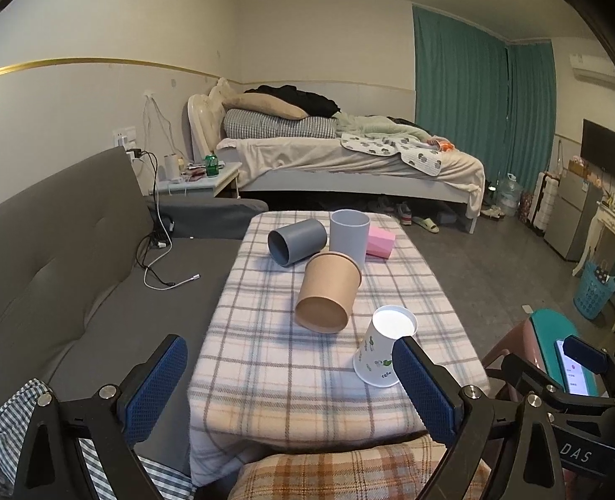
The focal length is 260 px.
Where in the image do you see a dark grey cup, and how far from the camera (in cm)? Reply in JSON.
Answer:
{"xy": [297, 241], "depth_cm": 46.9}

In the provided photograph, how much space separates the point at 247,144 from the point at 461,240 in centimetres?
168.2

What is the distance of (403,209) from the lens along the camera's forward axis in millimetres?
1861

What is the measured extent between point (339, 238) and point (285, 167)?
1.309 m

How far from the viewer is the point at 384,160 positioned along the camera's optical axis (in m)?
1.576

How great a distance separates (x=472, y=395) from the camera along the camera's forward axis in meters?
0.062

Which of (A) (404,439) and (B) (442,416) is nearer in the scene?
(B) (442,416)

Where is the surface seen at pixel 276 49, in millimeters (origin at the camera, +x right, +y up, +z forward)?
(-311, 2387, 2359)

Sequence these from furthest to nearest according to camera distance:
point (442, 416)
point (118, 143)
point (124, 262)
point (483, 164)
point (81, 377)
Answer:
1. point (483, 164)
2. point (118, 143)
3. point (124, 262)
4. point (81, 377)
5. point (442, 416)

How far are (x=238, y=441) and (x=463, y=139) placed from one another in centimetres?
383.4

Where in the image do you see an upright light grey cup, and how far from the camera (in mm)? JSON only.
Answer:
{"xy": [349, 235], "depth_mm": 425}

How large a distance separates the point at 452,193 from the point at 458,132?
6.325 ft

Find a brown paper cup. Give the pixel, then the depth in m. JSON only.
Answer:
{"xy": [329, 291], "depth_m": 0.319}

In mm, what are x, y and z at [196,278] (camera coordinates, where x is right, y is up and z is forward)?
(-358, -88, 772)

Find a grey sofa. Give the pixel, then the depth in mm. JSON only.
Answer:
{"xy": [67, 271], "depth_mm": 499}

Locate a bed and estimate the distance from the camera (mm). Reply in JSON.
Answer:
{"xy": [339, 158], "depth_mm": 1597}

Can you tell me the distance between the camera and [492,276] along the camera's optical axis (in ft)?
4.341

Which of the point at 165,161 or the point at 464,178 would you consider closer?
the point at 165,161

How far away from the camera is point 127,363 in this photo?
18.58 inches

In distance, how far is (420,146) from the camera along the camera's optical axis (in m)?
1.654

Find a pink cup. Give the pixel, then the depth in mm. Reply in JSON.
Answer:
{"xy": [380, 241], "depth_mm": 498}

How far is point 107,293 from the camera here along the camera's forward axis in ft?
2.167

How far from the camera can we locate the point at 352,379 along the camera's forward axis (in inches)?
11.10
